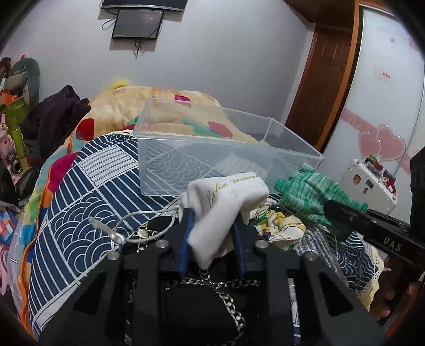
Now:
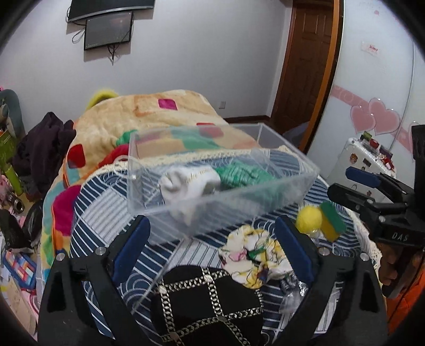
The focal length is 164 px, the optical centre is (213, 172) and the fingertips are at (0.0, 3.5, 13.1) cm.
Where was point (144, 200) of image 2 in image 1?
[146, 159]
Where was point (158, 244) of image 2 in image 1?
[149, 196]
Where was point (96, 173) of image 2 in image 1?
[104, 134]
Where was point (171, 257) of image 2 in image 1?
[161, 211]
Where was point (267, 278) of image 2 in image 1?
[269, 241]
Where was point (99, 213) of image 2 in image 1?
[98, 161]
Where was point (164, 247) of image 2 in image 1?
[155, 200]
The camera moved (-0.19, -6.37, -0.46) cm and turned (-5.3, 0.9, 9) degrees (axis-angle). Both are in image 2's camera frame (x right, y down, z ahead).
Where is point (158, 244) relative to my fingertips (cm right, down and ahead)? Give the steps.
Same point in image 1: (149, 196)
Lens distortion: too large to triangulate
Depth ≈ 17.3 cm
Right of the camera ≈ -6.5 cm
Down from the camera ≈ 8.5 cm
From the fingertips = (right, down, depth) - fingertips = (-6.5, 8.5, 17.3) - (0.0, 3.5, 13.1) = (-6.5, 5.0, 4.2) cm
Between the fingers? no
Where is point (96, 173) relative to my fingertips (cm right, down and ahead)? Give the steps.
Same point in image 1: (104, 134)
Lens distortion: too large to triangulate
Depth ≈ 25.6 cm
Right of the camera ≈ -22.3 cm
Down from the camera ≈ 0.2 cm
From the fingertips = (right, down, depth) - fingertips = (-22.3, 0.2, 25.6) - (0.0, 3.5, 13.1) = (-22.3, -3.3, 12.5) cm
Between the fingers? no
